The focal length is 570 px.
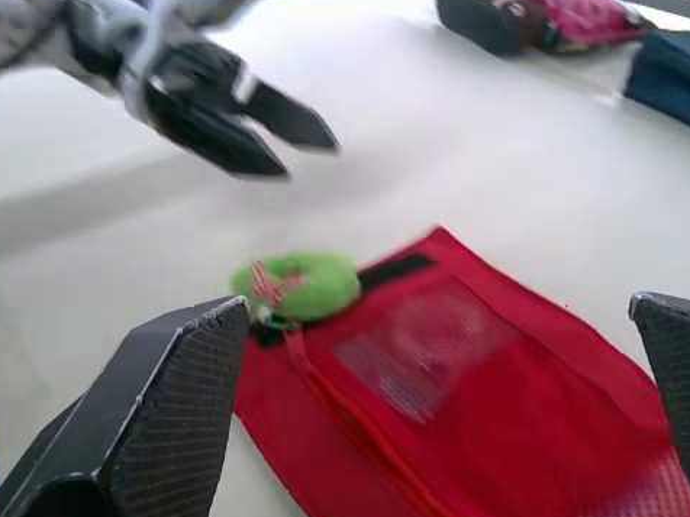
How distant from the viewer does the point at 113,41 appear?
0.353m

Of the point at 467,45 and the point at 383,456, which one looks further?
the point at 467,45

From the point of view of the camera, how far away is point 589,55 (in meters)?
0.648

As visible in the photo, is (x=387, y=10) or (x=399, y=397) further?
(x=387, y=10)

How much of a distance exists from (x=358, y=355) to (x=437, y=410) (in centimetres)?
5.2

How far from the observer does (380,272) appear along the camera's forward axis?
0.356m

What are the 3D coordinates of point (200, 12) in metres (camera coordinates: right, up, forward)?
(-0.079, 0.137, 0.325)

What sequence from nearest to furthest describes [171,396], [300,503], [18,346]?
[171,396] → [300,503] → [18,346]

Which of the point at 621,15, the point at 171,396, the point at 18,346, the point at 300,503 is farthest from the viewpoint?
the point at 621,15

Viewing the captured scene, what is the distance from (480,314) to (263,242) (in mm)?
156

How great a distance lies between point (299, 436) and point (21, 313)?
19.8 cm

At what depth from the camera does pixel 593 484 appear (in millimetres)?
236

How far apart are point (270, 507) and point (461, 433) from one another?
0.305 feet

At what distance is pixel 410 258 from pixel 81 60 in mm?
238

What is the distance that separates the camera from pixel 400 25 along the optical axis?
732 mm

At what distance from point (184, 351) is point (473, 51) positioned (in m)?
0.665

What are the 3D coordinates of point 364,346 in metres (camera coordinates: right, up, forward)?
(0.011, -0.047, 0.305)

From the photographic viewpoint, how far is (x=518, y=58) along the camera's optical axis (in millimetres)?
646

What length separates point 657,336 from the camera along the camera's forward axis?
0.091 m

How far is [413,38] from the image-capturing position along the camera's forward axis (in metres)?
0.695

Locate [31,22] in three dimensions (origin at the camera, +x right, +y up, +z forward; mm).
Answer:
(-179, 135, 340)

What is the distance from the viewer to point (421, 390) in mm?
282

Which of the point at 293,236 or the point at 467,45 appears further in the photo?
the point at 467,45
